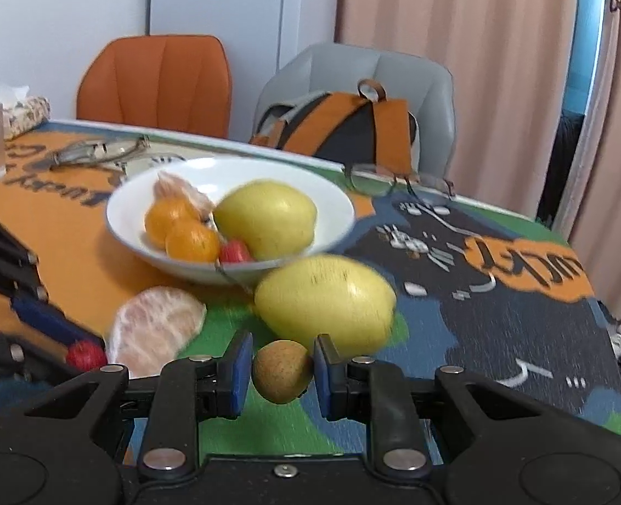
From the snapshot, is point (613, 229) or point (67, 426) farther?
point (613, 229)

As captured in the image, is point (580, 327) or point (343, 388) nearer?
point (343, 388)

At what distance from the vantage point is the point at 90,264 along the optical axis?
29.6 cm

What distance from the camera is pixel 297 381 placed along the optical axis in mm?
129

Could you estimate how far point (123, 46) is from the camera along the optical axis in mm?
1063

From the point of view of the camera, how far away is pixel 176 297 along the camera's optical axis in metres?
0.251

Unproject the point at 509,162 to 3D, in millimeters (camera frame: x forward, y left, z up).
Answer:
(1410, -764, 336)

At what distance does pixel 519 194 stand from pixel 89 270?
153.9 cm

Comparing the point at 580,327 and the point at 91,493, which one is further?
the point at 580,327

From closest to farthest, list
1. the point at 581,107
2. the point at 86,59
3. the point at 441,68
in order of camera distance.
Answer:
the point at 441,68, the point at 86,59, the point at 581,107

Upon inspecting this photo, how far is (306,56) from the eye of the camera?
0.918 meters

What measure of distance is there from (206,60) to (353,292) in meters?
1.078

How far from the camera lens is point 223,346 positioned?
244 millimetres

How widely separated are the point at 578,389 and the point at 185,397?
0.270 meters

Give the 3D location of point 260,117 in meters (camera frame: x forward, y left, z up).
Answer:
(0.910, 0.114, 0.313)

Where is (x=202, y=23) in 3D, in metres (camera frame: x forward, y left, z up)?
(1.101, 0.329, 0.714)

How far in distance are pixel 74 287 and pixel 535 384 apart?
334mm

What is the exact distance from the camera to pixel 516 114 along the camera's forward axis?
1.327m

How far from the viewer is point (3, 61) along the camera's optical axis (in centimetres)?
72.9

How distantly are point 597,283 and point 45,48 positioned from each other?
7.168ft

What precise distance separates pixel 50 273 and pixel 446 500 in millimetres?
321

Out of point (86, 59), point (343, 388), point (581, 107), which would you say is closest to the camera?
point (343, 388)

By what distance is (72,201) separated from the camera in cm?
38.7
